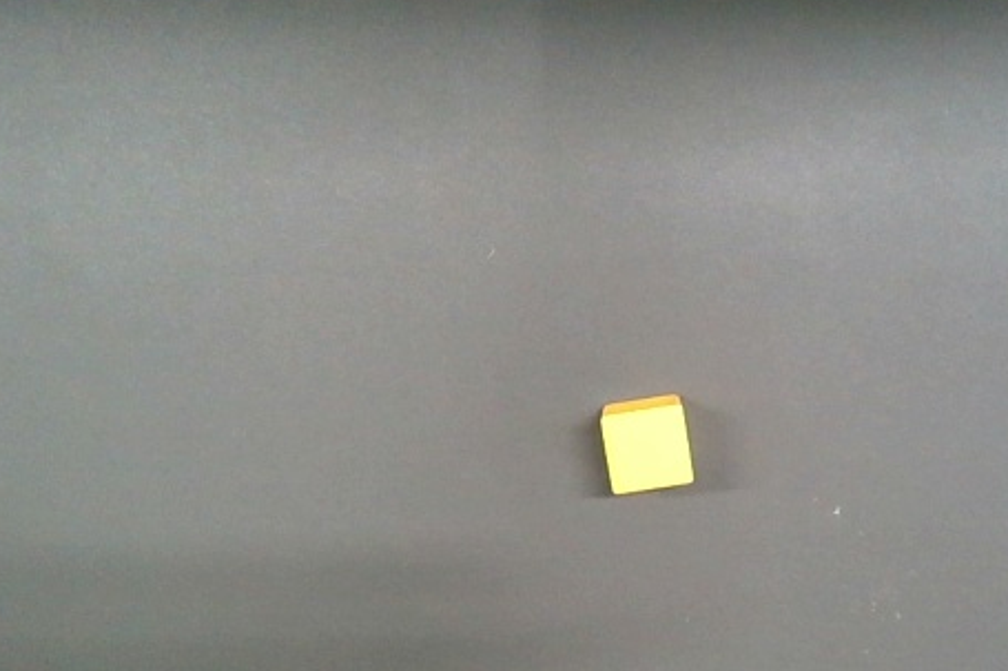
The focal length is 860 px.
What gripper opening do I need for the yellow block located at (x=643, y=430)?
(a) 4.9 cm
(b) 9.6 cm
(a)
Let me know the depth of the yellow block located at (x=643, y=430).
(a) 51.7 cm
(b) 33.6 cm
(a)
